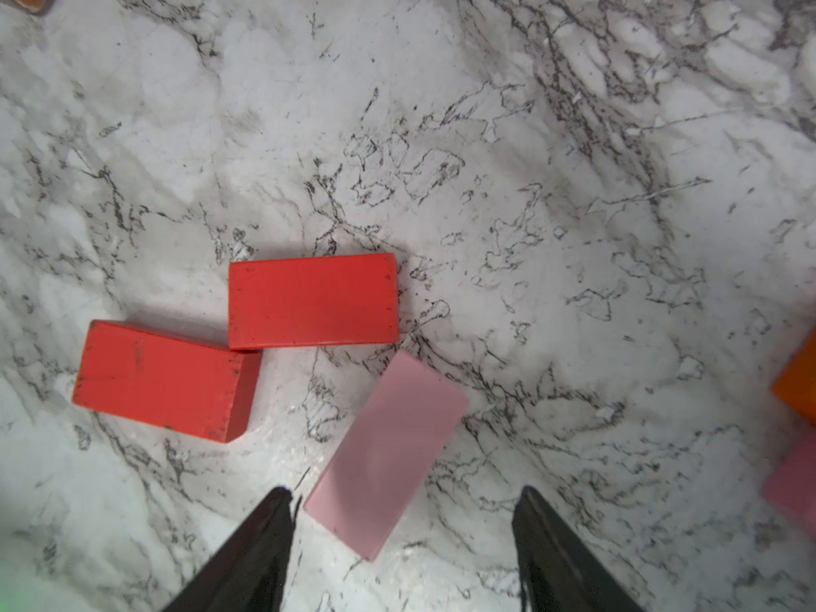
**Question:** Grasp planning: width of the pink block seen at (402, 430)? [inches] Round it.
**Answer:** 1 inch

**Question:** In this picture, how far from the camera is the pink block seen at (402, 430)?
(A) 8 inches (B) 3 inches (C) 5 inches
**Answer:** C

